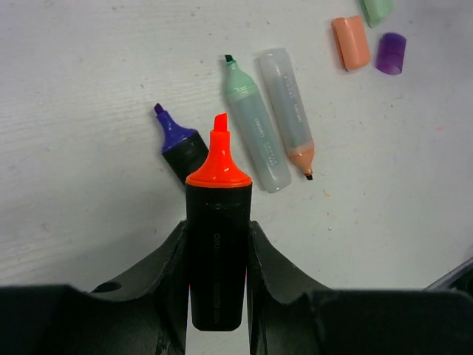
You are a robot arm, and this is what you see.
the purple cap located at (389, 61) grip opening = 0.023 metres
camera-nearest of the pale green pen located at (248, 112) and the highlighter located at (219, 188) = The highlighter
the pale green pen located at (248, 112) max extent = 0.102 metres
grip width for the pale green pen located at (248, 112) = 0.023 metres
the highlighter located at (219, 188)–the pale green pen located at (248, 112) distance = 0.101 metres
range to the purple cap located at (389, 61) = 0.259 metres
